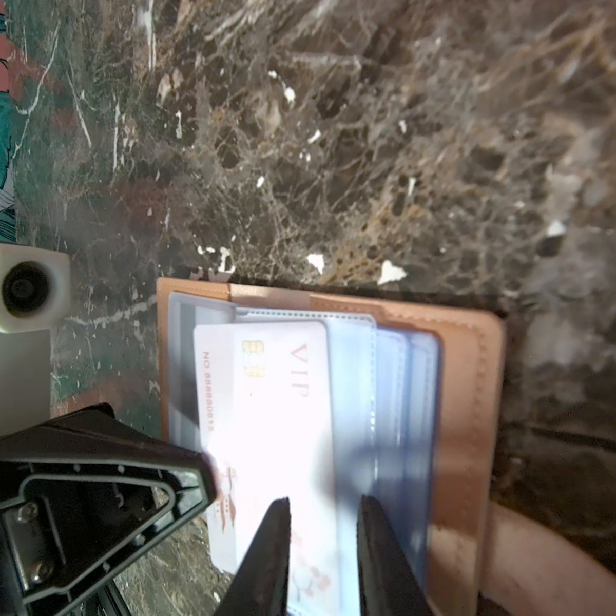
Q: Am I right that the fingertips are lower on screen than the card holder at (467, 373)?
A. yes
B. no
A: A. yes
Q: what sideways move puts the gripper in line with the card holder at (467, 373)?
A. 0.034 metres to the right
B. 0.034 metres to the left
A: A. 0.034 metres to the right
